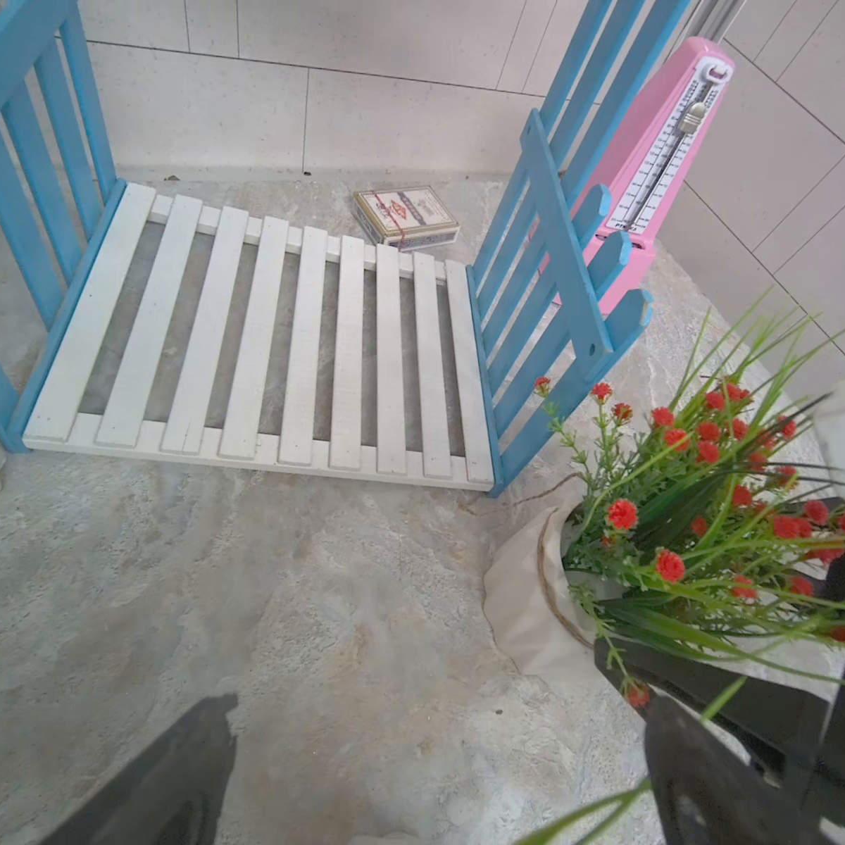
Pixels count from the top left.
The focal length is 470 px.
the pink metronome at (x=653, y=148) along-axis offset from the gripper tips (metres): 0.38
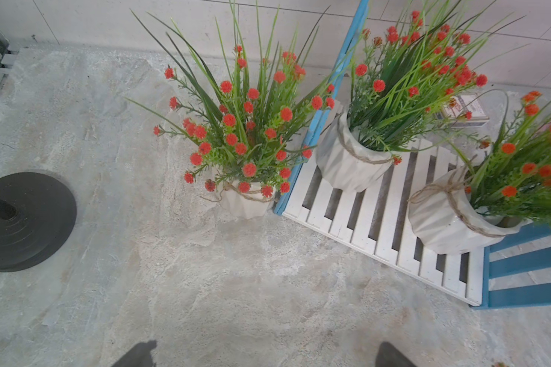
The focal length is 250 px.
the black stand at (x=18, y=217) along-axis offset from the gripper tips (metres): 0.19
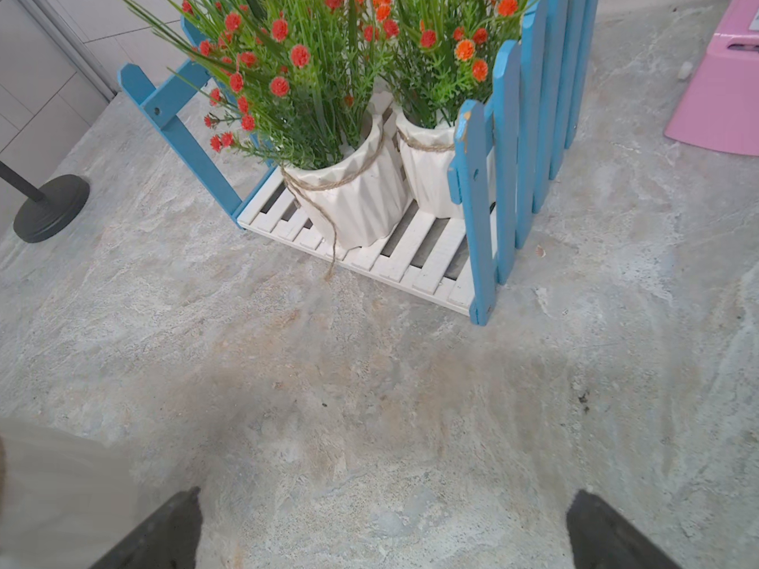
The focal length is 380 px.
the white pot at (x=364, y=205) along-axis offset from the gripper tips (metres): 0.24
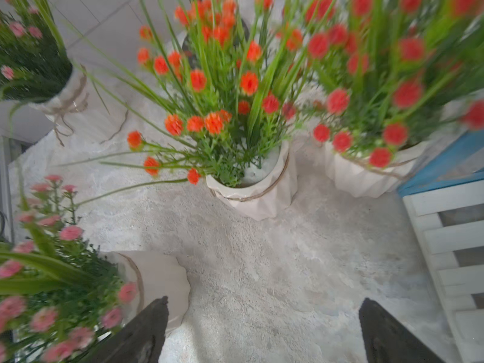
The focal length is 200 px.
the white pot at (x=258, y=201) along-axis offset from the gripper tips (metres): 0.10
